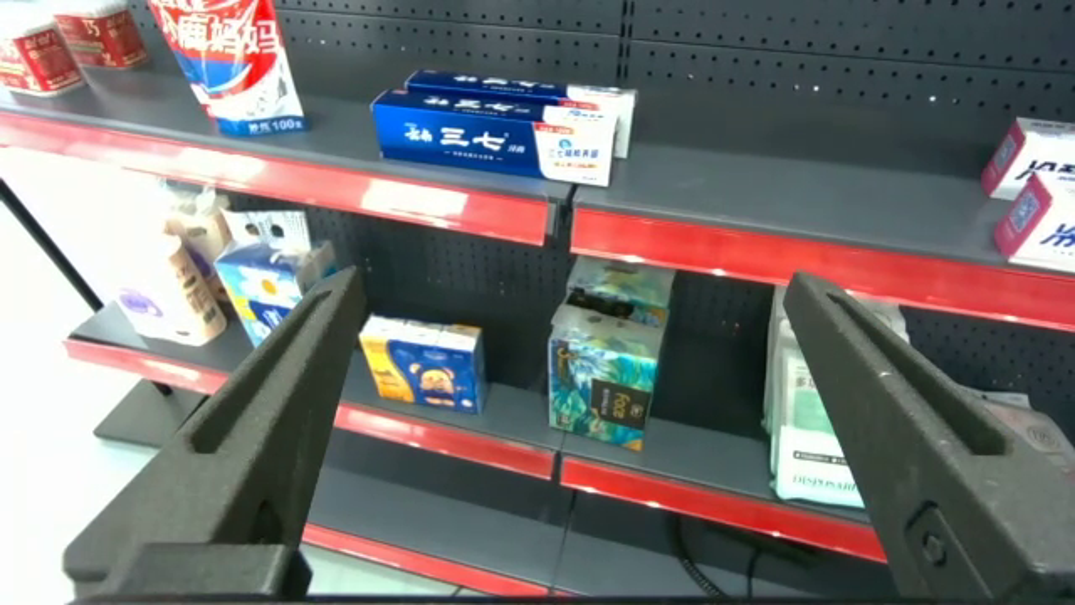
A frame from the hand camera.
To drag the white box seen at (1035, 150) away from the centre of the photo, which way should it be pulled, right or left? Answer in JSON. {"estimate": "right"}
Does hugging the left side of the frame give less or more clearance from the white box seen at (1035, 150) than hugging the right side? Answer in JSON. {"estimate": "more"}
